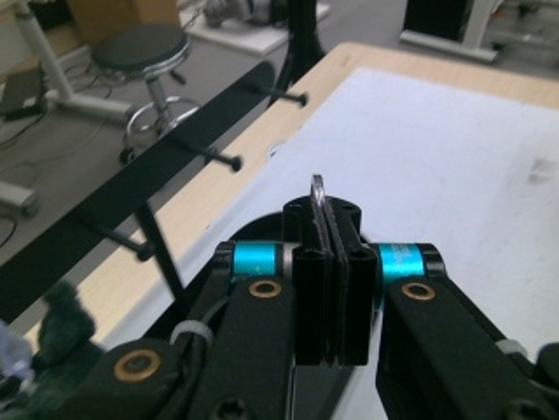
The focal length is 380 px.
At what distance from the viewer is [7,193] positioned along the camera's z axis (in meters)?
1.370

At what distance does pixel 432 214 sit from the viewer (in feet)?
1.330

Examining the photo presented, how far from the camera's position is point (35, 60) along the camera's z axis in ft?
6.735

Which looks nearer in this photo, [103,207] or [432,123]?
[103,207]

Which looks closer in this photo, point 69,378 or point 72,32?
point 69,378

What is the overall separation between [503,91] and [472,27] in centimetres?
157.2

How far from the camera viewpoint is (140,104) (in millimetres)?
1824

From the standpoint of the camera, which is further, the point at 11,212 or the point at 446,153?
the point at 11,212

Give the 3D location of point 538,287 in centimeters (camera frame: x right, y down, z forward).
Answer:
(23.4, 7.0, 33.8)

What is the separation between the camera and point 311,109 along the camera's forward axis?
22.88 inches

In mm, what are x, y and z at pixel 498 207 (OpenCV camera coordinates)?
(236, -3, 405)

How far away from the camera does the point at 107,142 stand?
5.343ft

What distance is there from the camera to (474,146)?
0.476 metres

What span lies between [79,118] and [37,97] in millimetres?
277

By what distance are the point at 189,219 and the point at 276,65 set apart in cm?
168.4

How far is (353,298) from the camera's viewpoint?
8.1 centimetres

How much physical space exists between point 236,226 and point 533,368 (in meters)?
0.367
